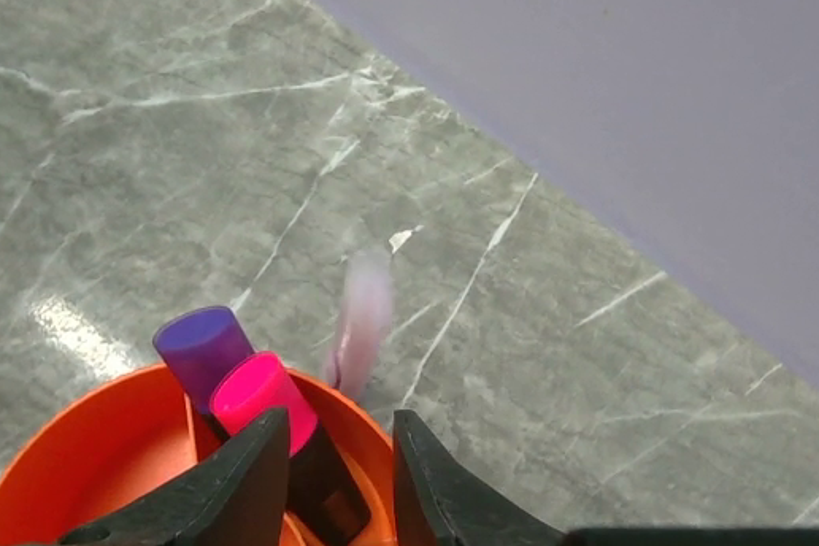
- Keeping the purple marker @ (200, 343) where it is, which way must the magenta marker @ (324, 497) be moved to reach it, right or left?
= left
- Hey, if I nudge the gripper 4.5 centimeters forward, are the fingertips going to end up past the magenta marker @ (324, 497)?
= Yes
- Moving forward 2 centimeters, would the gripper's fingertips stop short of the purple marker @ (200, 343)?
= Yes
